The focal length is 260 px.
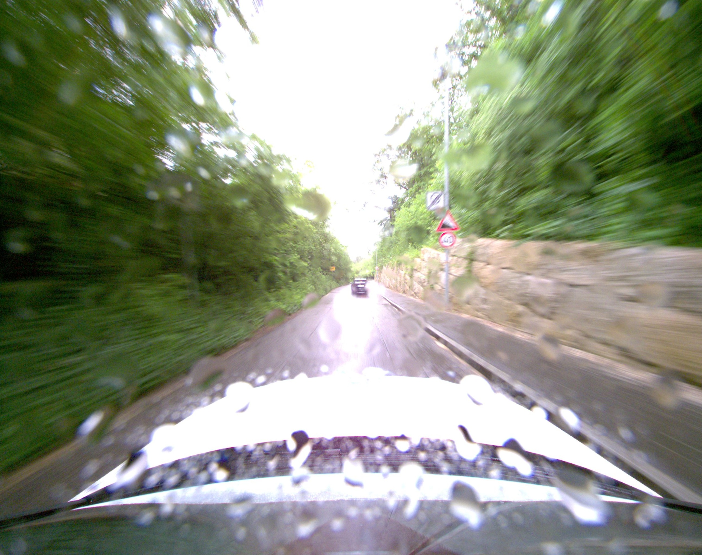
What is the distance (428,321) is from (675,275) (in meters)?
5.27

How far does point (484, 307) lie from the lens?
746 cm

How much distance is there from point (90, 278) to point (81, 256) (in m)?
0.34

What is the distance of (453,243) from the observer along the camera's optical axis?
11.1m

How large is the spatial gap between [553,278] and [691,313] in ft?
6.78

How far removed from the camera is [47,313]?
121 inches

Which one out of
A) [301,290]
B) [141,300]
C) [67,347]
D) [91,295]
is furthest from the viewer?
[301,290]

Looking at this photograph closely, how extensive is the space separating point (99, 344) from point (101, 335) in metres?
0.21

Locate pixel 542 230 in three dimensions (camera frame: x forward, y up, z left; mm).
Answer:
(5126, 880, -3650)

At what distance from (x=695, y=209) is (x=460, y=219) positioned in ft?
22.8

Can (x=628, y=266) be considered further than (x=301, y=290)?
No

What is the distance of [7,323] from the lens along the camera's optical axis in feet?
8.60

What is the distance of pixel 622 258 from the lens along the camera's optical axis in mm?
3687

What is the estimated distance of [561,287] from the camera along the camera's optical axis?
4.75 metres

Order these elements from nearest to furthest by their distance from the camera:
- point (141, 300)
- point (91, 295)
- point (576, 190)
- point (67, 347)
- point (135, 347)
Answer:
point (67, 347) → point (135, 347) → point (91, 295) → point (141, 300) → point (576, 190)

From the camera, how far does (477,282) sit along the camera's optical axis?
8117mm

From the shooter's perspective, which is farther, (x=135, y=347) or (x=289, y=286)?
(x=289, y=286)

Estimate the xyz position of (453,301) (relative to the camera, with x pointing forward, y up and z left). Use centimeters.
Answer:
(976, -92, -362)

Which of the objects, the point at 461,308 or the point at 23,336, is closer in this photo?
the point at 23,336

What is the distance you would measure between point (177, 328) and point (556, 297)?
671cm

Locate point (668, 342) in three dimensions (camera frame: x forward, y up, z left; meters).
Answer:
(3.03, -0.76, -3.61)

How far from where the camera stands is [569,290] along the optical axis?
456cm

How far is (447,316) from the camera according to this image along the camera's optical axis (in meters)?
9.01
